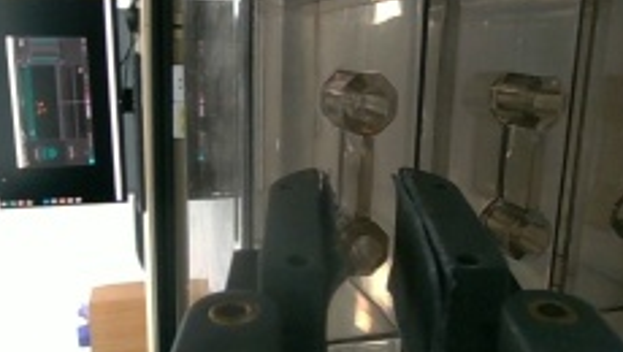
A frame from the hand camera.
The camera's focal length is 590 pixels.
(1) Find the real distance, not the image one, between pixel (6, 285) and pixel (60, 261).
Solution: 42 centimeters
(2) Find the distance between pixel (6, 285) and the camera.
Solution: 427 centimeters
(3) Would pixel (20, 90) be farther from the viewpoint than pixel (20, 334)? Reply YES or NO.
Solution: NO
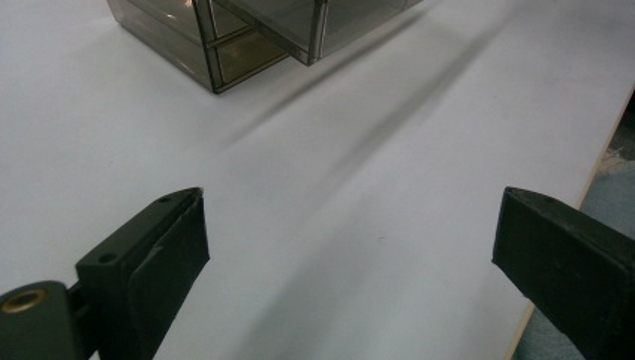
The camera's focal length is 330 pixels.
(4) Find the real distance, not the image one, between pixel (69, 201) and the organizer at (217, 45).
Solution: 12 centimeters
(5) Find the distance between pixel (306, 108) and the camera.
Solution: 22 centimeters
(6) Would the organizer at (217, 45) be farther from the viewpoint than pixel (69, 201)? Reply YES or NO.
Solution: YES
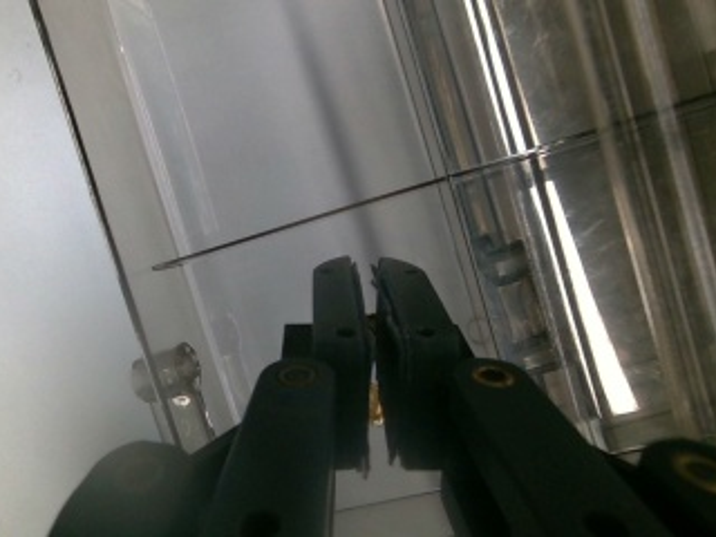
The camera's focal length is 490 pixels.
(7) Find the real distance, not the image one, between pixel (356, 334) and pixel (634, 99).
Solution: 14 centimeters
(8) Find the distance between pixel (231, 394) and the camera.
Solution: 19 centimeters
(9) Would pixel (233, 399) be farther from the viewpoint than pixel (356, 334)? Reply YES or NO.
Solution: YES
